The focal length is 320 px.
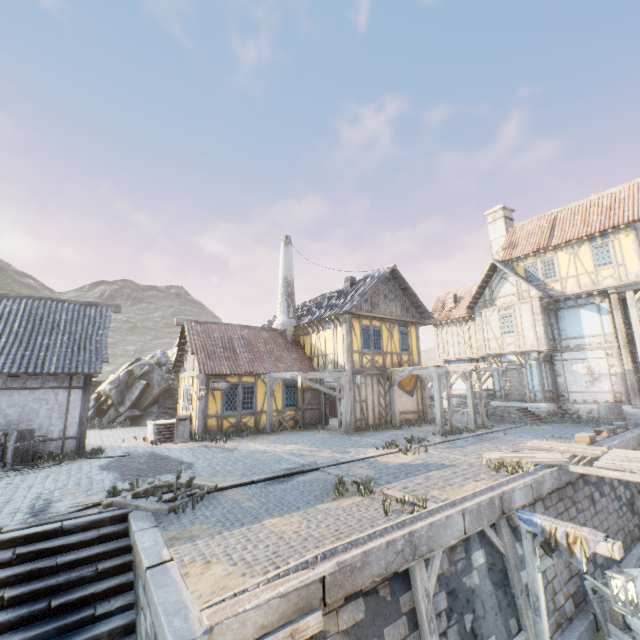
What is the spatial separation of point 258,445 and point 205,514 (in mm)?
6739

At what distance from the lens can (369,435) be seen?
48.2 ft

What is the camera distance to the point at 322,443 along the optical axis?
13023mm

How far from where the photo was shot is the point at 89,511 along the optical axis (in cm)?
628

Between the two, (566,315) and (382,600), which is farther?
(566,315)

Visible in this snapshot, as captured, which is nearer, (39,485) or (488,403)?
(39,485)

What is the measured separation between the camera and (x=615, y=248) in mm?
16531

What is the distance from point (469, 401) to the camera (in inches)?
652

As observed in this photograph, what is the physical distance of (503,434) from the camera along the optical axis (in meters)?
14.2

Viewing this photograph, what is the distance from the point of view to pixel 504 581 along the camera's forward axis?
20.8ft

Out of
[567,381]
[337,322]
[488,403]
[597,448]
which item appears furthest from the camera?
[488,403]

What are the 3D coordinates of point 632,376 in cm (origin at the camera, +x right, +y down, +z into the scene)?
(1549, 280, 1586)

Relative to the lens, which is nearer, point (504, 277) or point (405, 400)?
point (405, 400)

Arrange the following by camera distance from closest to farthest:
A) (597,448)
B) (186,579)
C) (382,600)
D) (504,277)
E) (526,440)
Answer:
(186,579), (382,600), (597,448), (526,440), (504,277)

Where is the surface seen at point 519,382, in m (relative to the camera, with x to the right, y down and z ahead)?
(12.09, 3.79, 19.39)

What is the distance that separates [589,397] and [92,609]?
2190cm

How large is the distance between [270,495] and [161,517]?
221cm

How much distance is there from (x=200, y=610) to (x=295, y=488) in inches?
166

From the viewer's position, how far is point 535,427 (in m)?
16.0

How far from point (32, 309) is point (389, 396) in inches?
651

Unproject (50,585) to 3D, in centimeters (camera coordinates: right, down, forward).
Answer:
(-422, 416, 501)

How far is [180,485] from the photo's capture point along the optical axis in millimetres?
7234

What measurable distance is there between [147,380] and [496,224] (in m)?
27.3
